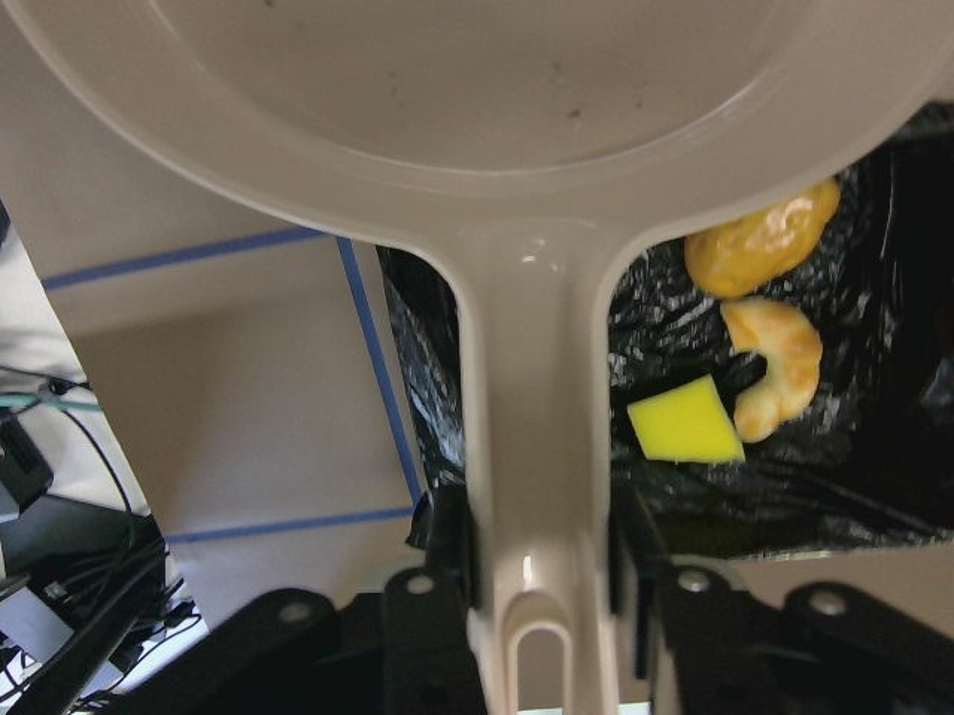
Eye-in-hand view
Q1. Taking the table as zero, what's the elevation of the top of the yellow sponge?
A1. 3.0 inches

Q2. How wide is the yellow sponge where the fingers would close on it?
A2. 2.2 inches

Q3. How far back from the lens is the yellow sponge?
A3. 17.4 inches

